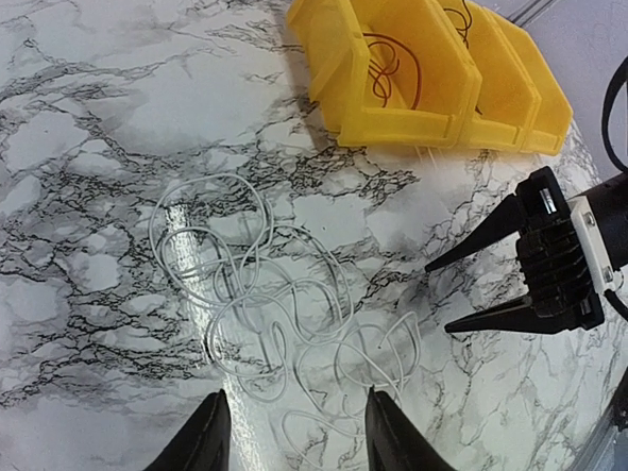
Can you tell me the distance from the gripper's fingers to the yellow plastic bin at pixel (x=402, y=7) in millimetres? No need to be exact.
From the fingertips, the distance to the yellow plastic bin at pixel (x=402, y=7) comes to 347 millimeters.
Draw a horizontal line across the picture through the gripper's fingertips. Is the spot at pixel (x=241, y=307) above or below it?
In the picture, the spot at pixel (x=241, y=307) is above the gripper's fingertips.
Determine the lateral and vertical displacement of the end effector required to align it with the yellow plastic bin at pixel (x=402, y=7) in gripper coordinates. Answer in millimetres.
Aligning the claw with the yellow plastic bin at pixel (x=402, y=7) in the gripper's frame takes 103 millimeters to the right and 154 millimeters up.
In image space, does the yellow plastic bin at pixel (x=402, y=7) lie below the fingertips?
No.
